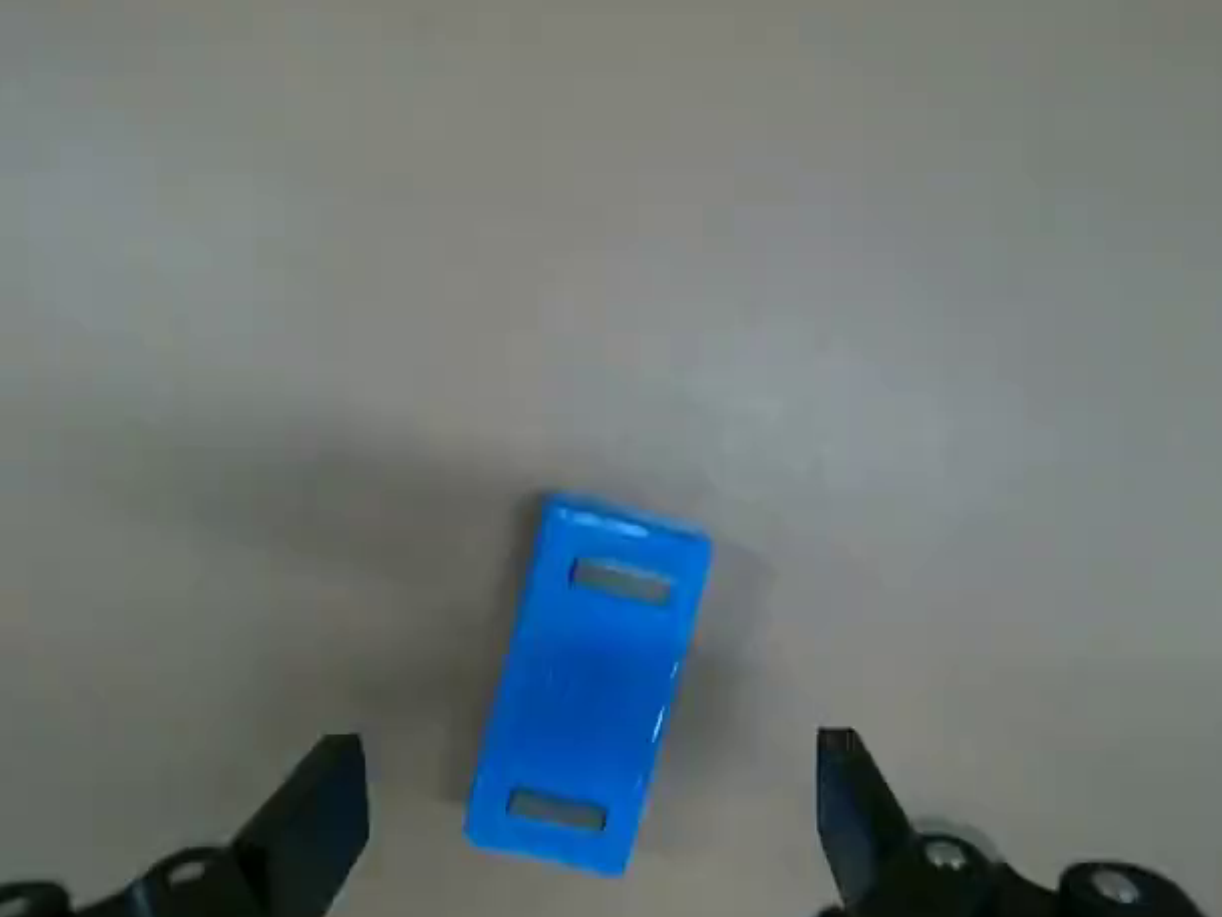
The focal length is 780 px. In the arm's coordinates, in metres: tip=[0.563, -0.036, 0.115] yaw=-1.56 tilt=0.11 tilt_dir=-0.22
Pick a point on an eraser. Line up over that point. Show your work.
Eraser: pixel (592, 683)
Where the gripper would land: (606, 647)
Offset right in the picture ≈ -0.004 m
Offset up in the picture ≈ -0.010 m
Picture right, in the arm's axes = (cos(yaw), sin(yaw)) = (cos(-1.56), sin(-1.56)) = (0.011, -1.000)
Picture up, in the arm's axes = (-sin(yaw), cos(yaw)) = (1.000, 0.011)
Move = offset right × picture right + offset up × picture up = -0.004 × (0.011, -1.000) + (-0.010) × (1.000, 0.011) = (-0.010, 0.004) m
Target = tip + move = (0.563, -0.036) + (-0.010, 0.004) = (0.553, -0.032) m
Length of the move = √((-0.010)² + 0.004²) = 0.011 m
Already lined up (within 0.02 m)? 0.011 < 0.02, so yes
